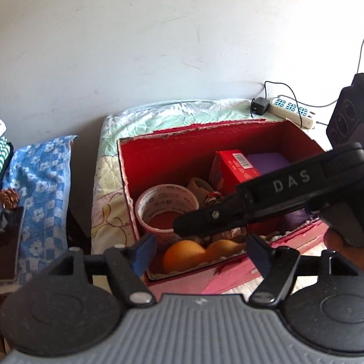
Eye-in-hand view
* **range delta the purple pack at (266,161) minus the red cardboard box at (125,179):** 130 millimetres
* **the power strip at (292,111) range from camera:** 585 millimetres
* **3D distance between the red cardboard box at (125,179) and the tape roll at (165,207):** 131 millimetres
* **range to the spot at pixel (69,74):** 470 millimetres
* **the blue towel at (43,182) depth (from camera):** 393 millimetres
